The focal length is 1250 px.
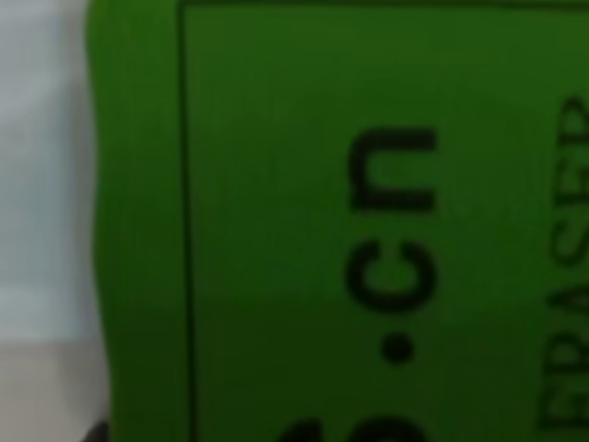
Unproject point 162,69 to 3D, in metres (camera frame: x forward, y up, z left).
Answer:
(0.084, 0.010, 0.009)

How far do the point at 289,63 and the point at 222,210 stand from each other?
0.037ft

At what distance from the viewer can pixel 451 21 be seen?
8.1 cm

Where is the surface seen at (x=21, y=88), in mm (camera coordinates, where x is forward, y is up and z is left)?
(112, 12, 23)

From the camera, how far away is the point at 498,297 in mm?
87

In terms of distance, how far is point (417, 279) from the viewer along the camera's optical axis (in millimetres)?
87

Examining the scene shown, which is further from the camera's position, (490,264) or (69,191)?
(69,191)

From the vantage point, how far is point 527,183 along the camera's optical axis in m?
0.08

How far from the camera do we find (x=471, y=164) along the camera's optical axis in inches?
3.32

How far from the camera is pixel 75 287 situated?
0.12 meters

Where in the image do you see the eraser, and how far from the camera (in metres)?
(486,279), 0.087 metres

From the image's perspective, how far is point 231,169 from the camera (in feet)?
0.28

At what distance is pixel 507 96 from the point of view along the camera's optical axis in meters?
0.08

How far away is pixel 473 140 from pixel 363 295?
0.044ft

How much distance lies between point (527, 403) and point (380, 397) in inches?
0.41

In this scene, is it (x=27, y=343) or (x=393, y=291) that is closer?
(x=393, y=291)
